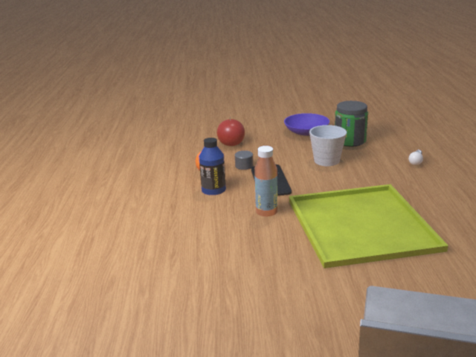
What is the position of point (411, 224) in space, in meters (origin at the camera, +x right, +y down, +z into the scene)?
(0.347, 0.091, 1.065)

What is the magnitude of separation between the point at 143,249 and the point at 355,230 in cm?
41.4

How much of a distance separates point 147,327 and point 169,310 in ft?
0.16

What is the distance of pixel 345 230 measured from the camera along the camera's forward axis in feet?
3.46

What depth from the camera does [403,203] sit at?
112.8 cm

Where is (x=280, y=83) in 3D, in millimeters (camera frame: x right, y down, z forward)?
(159, -352, 1980)

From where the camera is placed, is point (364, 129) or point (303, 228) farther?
point (364, 129)

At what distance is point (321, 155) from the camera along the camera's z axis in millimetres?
1315

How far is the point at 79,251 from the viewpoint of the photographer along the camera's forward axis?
1033mm

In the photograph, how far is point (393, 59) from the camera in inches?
87.28

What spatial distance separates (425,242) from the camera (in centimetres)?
100.7

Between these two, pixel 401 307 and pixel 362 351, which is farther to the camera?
pixel 401 307

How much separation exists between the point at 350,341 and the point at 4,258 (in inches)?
26.14

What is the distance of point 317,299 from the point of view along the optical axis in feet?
2.88

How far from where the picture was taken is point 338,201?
1.16 m

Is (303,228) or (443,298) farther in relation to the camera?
(303,228)

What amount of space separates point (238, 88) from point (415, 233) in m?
1.07
